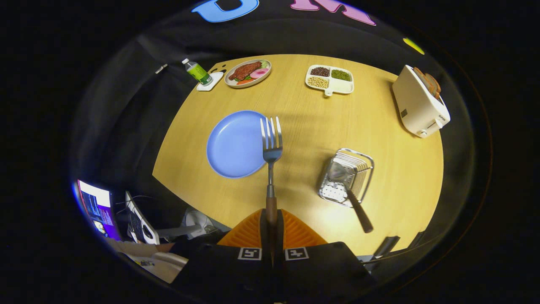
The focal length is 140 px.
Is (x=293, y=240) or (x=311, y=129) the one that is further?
(x=311, y=129)

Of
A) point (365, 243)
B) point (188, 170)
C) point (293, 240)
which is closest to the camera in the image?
point (293, 240)

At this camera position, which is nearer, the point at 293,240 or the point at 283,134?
the point at 293,240

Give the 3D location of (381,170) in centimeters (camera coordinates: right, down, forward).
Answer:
(25.8, 3.6, 25.5)

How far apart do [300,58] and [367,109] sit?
401 millimetres

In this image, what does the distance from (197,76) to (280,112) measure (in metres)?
0.45

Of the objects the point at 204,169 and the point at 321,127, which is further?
the point at 204,169

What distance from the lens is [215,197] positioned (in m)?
0.34

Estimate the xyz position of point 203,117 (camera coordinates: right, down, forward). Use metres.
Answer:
(-0.259, -0.170, 0.447)

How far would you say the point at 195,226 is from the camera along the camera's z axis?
0.97 metres

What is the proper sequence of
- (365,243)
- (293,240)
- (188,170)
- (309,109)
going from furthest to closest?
(188,170) > (309,109) > (365,243) > (293,240)

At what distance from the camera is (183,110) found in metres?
0.51

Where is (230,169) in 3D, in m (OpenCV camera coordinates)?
(-0.110, 0.037, 0.345)

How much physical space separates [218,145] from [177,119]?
34.1cm

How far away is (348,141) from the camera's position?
300mm

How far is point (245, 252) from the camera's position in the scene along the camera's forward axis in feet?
0.20

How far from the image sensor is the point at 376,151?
0.27 m

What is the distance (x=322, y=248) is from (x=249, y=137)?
1.109 ft

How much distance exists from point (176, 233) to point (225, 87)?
4.396 feet

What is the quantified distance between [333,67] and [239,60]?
1.633 feet

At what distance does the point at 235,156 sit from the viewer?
1.162ft

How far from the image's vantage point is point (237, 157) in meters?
0.35

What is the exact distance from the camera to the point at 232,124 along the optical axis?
15.20 inches
